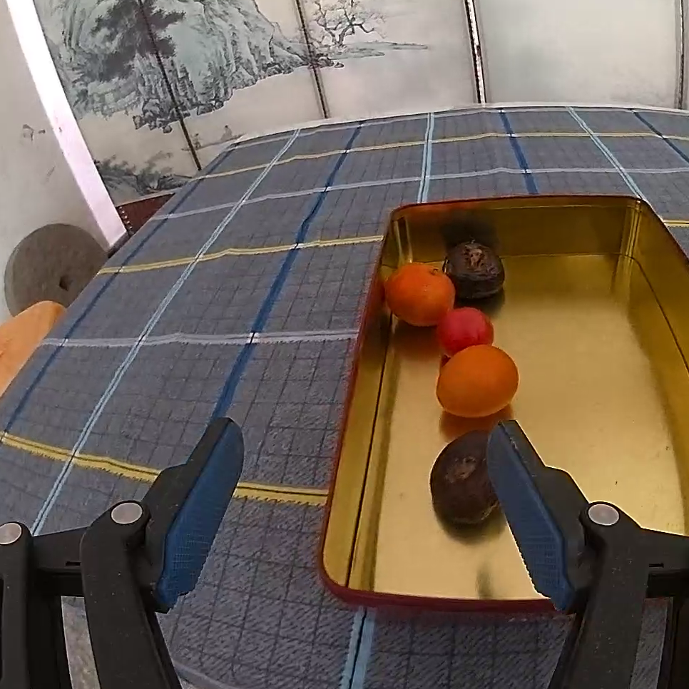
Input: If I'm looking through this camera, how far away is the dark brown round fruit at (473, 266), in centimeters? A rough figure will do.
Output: 26 centimeters.
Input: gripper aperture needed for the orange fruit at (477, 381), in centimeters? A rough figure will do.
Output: 4 centimeters.
